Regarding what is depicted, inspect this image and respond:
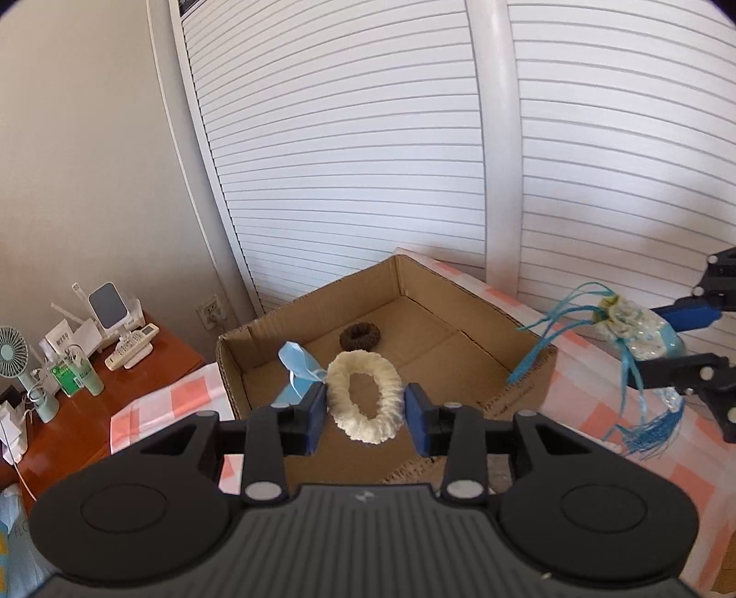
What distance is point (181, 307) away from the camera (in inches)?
36.03

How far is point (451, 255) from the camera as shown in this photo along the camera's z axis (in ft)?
1.83

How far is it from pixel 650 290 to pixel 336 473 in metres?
0.45

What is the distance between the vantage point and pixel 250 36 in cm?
49.9

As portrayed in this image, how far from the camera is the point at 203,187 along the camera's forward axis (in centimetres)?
85.4

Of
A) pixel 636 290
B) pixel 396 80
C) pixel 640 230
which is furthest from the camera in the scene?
pixel 396 80

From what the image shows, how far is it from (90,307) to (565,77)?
2.787ft

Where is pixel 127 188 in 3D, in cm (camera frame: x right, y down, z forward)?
(-60.6, -31.0, 68.9)

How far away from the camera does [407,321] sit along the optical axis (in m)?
0.42

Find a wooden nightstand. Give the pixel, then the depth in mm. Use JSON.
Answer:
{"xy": [147, 359], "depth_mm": 567}

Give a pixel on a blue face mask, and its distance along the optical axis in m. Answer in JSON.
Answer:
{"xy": [296, 363], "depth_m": 0.283}

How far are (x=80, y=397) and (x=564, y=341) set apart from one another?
83.3cm

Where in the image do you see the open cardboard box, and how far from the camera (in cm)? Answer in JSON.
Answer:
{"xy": [477, 302], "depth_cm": 33.4}

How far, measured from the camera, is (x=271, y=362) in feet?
1.34

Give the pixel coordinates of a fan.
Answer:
[18,354]

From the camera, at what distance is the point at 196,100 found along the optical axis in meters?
0.70

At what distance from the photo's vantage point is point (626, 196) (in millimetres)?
302

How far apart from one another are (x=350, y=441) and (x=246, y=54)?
72.9 cm

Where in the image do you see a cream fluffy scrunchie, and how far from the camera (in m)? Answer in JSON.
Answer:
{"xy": [340, 405], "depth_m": 0.144}

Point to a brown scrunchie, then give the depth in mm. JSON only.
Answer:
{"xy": [359, 335], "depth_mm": 409}

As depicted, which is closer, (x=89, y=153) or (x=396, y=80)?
(x=396, y=80)

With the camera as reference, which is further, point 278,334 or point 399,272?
point 399,272

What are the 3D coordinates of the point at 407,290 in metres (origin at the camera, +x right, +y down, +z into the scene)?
(0.060, -0.025, 0.462)
